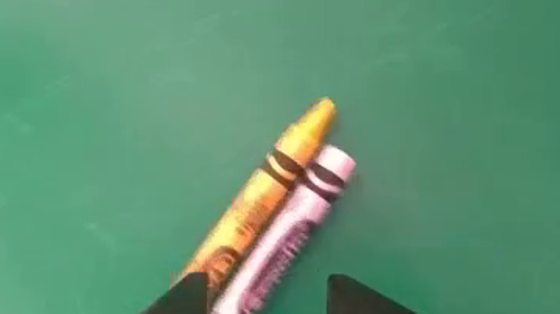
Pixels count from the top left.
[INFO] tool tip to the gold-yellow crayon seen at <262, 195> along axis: 1.9 centimeters
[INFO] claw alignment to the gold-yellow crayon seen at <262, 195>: Left by 0.1 centimeters, up by 1.7 centimeters
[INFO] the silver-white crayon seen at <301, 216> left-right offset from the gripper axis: Right by 0.8 centimeters
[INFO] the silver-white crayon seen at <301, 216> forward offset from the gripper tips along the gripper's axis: 1.7 centimeters
